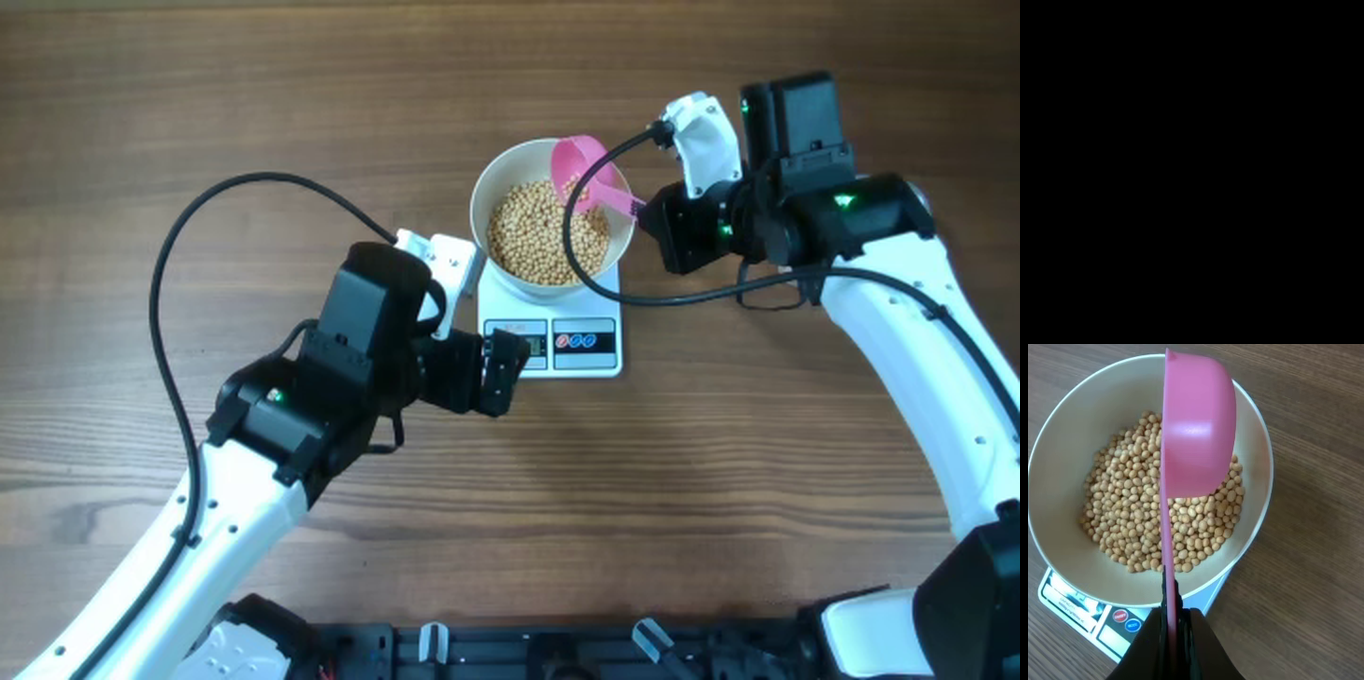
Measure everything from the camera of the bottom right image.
A string stretched from the white bowl seen at (1050,456) to the pink scoop seen at (1198,429) would measure 158 mm.
Of the pink scoop seen at (1198,429) and the spot at (1071,619), the one nearer the lens is the pink scoop seen at (1198,429).
The front-to-back separation from the spot at (1047,464) back to the spot at (1078,360) is 129 mm.
